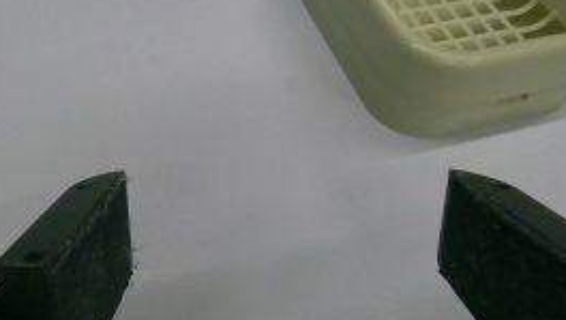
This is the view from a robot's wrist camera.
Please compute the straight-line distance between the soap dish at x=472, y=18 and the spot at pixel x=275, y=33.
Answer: About 7.5 cm.
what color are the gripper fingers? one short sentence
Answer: The gripper fingers are black.
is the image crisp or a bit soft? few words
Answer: A bit soft and grainy
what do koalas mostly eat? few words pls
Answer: Eucalyptus leaves
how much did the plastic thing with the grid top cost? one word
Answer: Unknown
